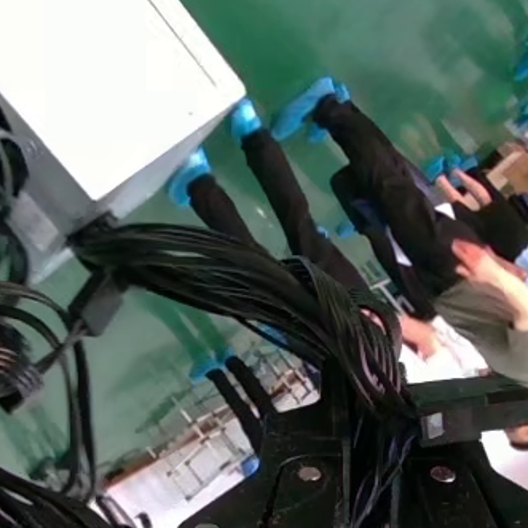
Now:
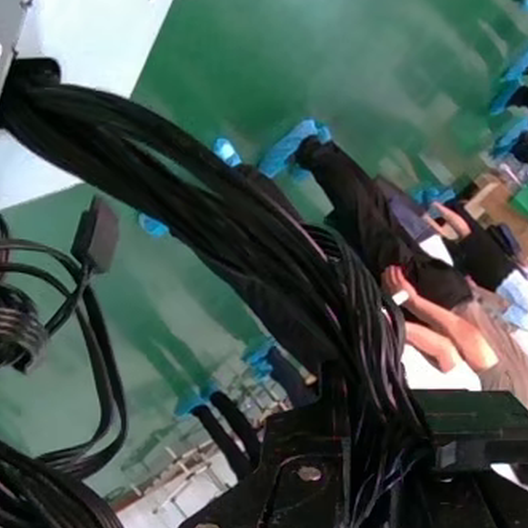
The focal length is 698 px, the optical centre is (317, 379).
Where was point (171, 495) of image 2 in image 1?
[185, 458]
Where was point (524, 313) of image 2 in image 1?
out of view
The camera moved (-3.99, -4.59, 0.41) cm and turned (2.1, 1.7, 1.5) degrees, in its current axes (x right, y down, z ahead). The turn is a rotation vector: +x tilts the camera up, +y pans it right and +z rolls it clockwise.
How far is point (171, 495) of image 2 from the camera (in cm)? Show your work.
Same point in image 1: (185, 458)
Lens distortion: small
With the camera's turn undone = (185, 458) rotated by (-2.1, -1.7, -1.5) degrees = (165, 488)
Shift in y = 488 - 495 = -7 px, too small to triangulate
Depth ~ 512.2 cm
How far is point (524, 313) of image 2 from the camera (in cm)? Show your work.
Same point in image 1: out of view, so can't triangulate
Depth ~ 429.4 cm
